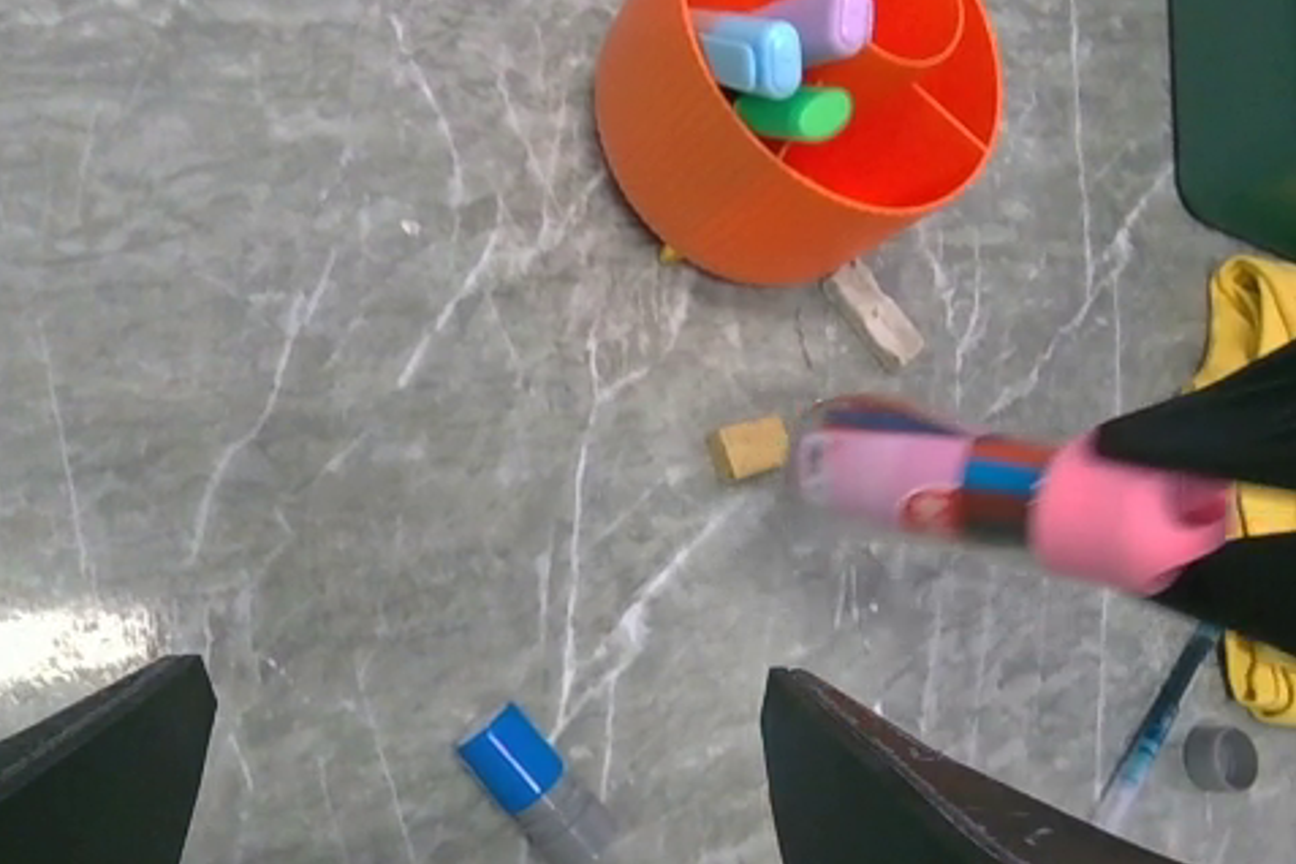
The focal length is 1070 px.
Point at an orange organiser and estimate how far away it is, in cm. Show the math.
Position in the image: (762, 213)
Opposite edges: (596, 93), (1001, 93)
Size in pixels = 1001 - 596 = 405 px
Real size ≈ 16.0 cm
Distance from the camera = focal length · real size / size in pixels = 1070 · 16.0 / 405 = 42.3 cm
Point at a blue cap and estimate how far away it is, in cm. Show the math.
Position in the image: (509, 756)
Opposite edges: (485, 726), (542, 795)
Size in pixels = √((542 - 485)² + (795 - 726)²) = 89 px
Real size ≈ 3.1 cm
Distance from the camera = focal length · real size / size in pixels = 1070 · 3.1 / 89 = 37.3 cm
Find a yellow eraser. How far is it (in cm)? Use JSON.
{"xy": [743, 446], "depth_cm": 44.6}
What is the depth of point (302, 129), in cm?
41.0
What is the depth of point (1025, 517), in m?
0.30
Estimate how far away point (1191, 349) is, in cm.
58.6
